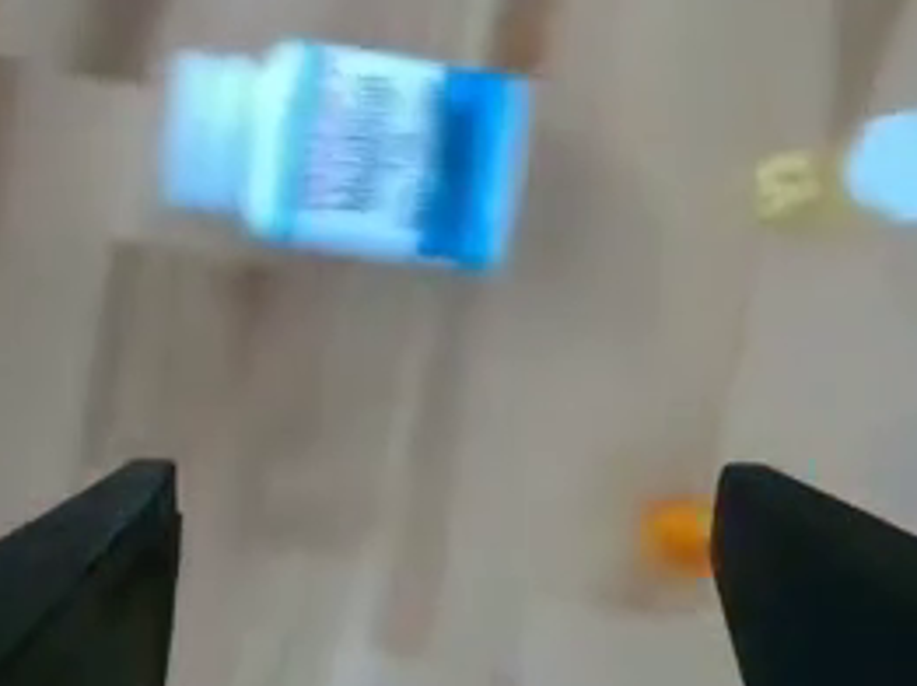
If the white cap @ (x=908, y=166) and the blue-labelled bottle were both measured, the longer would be the blue-labelled bottle.
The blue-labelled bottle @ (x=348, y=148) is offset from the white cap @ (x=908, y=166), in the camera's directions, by 0.130 meters left, 0.004 meters up and 0.004 meters forward.
